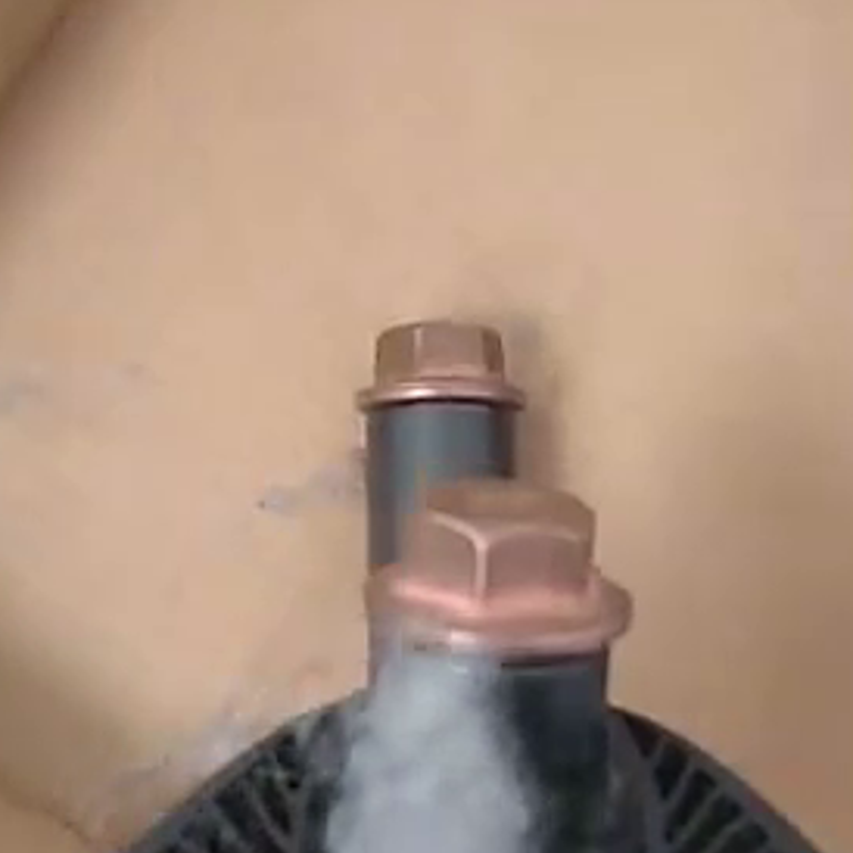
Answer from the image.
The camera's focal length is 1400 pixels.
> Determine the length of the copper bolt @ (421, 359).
1.7 centimeters.
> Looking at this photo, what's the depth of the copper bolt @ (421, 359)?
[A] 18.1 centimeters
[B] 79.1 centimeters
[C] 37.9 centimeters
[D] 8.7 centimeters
[A] 18.1 centimeters
